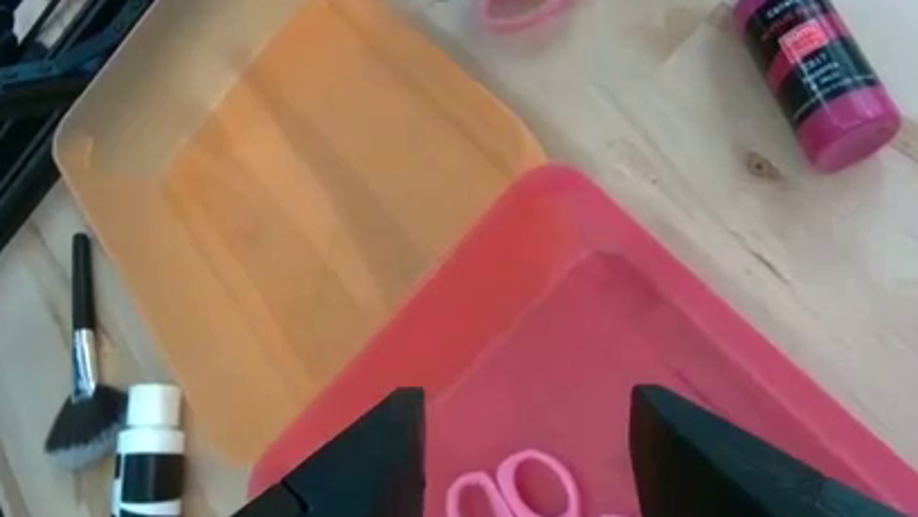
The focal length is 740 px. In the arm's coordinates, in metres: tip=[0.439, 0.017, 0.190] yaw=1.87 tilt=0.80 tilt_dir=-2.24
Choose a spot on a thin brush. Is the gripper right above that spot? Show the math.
Thin brush: at (88, 416)
Spot straight below the gripper: (768, 476)
Offset right in the picture ≈ -0.366 m
Offset up in the picture ≈ 0.041 m
Picture right, in the arm's axes = (cos(yaw), sin(yaw)) = (cos(1.87), sin(1.87)) = (-0.295, 0.956)
Picture up, in the arm's axes = (-sin(yaw), cos(yaw)) = (-0.956, -0.295)
Move = offset right × picture right + offset up × picture up = -0.366 × (-0.295, 0.956) + 0.041 × (-0.956, -0.295) = (0.069, -0.362) m
New position = tip + move = (0.439, 0.017) + (0.069, -0.362) = (0.508, -0.345) m
Distance to move = √(0.069² + (-0.362)²) = 0.369 m
Lined up (within 0.02 m)? 0.369 ≥ 0.02, so no
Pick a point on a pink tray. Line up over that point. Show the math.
Pink tray: at (559, 315)
Spot straight below the gripper: (768, 476)
Offset right in the picture ≈ -0.077 m
Offset up in the picture ≈ 0.070 m
Picture right, in the arm's axes = (cos(yaw), sin(yaw)) = (cos(1.87), sin(1.87)) = (-0.295, 0.956)
Picture up, in the arm's axes = (-sin(yaw), cos(yaw)) = (-0.956, -0.295)
Move = offset right × picture right + offset up × picture up = -0.077 × (-0.295, 0.956) + 0.070 × (-0.956, -0.295) = (-0.044, -0.094) m
New position = tip + move = (0.439, 0.017) + (-0.044, -0.094) = (0.395, -0.077) m
Distance to move = √((-0.044)² + (-0.094)²) = 0.104 m
Lined up before moving (within 0.02 m)? 0.104 ≥ 0.02, so no
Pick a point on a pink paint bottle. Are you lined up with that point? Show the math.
Pink paint bottle: at (829, 91)
Spot straight below the gripper: (768, 476)
Offset right in the picture ≈ 0.040 m
Offset up in the picture ≈ 0.132 m
Picture right, in the arm's axes = (cos(yaw), sin(yaw)) = (cos(1.87), sin(1.87)) = (-0.295, 0.956)
Picture up, in the arm's axes = (-sin(yaw), cos(yaw)) = (-0.956, -0.295)
Move = offset right × picture right + offset up × picture up = 0.040 × (-0.295, 0.956) + 0.132 × (-0.956, -0.295) = (-0.138, -0.001) m
New position = tip + move = (0.439, 0.017) + (-0.138, -0.001) = (0.301, 0.016) m
Distance to move = √((-0.138)² + (-0.001)²) = 0.138 m
Lined up (within 0.02 m)? 0.138 ≥ 0.02, so no
